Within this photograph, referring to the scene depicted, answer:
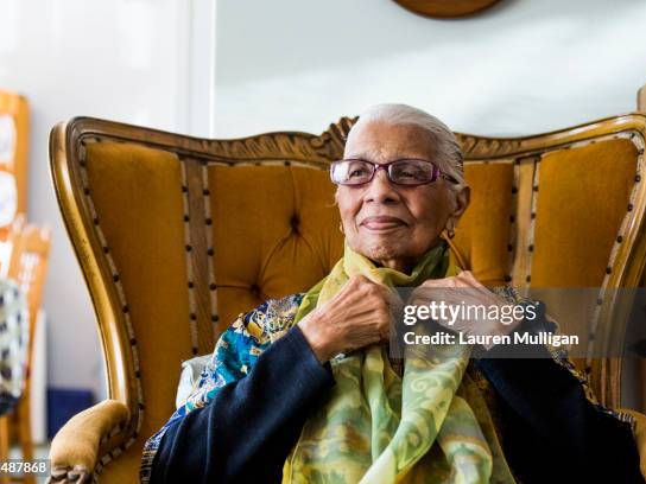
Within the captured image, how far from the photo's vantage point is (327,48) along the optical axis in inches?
75.7

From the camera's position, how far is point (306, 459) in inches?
42.9

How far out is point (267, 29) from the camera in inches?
75.5

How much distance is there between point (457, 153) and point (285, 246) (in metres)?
0.41

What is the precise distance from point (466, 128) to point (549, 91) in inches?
8.3

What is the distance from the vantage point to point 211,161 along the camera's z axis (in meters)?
1.63

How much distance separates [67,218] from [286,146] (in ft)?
1.57

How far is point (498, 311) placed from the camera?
1.18 meters

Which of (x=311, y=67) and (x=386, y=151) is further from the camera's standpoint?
(x=311, y=67)

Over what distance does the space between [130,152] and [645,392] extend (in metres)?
1.26

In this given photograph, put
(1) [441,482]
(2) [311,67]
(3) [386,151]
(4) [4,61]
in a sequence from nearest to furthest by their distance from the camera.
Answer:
(1) [441,482] < (3) [386,151] < (2) [311,67] < (4) [4,61]

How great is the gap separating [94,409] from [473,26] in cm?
123

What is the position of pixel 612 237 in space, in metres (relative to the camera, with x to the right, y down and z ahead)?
(0.57, -0.01, 1.59)

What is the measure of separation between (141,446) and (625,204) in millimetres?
1023

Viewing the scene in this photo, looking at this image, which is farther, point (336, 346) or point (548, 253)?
point (548, 253)

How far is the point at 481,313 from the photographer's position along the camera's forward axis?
1.18 meters

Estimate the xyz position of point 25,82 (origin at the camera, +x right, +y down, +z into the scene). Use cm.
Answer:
(-156, -84, 423)

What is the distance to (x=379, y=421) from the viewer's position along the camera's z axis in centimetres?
109

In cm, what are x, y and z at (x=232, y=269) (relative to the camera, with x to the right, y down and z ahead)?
(-18, 5, 158)

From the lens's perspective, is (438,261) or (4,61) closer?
(438,261)

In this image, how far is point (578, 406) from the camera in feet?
3.69

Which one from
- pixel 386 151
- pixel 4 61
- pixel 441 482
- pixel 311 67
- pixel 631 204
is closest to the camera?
pixel 441 482

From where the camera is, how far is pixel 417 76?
191 centimetres
